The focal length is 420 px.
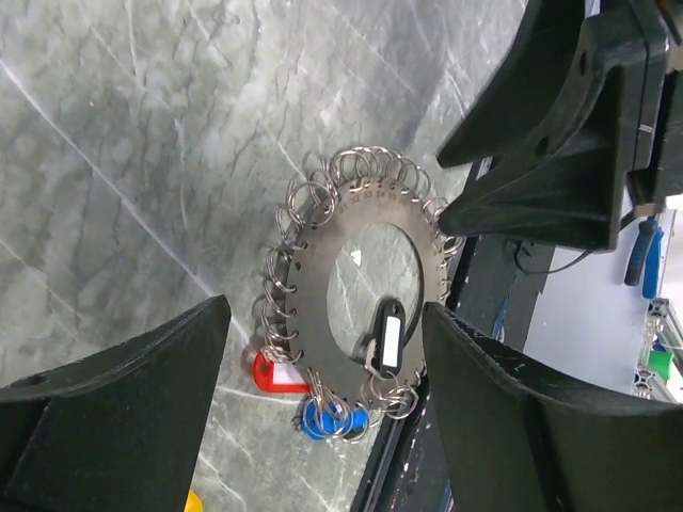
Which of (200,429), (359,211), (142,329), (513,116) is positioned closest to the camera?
(200,429)

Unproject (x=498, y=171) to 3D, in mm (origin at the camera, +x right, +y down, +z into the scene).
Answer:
(68, -37, 178)

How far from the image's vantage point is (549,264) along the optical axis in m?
0.406

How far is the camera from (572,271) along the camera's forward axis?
0.450 metres

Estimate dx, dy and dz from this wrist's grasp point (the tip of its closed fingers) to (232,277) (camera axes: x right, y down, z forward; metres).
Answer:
(-0.045, -0.009, 0.047)

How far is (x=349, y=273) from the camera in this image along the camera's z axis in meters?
0.244

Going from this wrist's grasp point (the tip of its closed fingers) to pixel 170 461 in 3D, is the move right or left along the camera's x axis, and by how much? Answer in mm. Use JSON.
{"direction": "left", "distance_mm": 35}

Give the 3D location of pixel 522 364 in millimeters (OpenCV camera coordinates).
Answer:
(39, 23, 89)

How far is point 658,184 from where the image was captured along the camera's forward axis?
159 mm

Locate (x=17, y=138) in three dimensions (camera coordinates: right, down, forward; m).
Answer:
(-0.111, -0.042, 0.142)

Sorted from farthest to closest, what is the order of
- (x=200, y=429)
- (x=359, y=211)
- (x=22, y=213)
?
(x=359, y=211) > (x=22, y=213) > (x=200, y=429)

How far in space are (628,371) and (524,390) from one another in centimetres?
68.5

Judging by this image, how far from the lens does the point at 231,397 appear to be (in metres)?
0.200

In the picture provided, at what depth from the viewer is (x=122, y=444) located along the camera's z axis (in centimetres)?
7.9

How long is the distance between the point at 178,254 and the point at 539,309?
34.4cm

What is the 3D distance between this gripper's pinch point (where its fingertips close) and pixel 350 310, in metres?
0.099

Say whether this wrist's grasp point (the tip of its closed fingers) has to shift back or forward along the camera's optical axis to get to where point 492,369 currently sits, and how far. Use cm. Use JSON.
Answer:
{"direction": "back", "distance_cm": 6.4}

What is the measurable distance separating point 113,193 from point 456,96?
0.241m

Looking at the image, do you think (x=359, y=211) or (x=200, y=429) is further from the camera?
(x=359, y=211)

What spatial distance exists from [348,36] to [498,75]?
0.087 m

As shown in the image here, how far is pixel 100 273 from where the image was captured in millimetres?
161

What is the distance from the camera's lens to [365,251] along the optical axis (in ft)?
0.826

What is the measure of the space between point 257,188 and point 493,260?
219mm

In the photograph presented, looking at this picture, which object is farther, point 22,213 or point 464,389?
point 22,213

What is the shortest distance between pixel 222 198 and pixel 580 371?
0.470 m

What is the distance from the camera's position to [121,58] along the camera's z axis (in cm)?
16.1

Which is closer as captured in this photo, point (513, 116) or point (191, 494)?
point (191, 494)
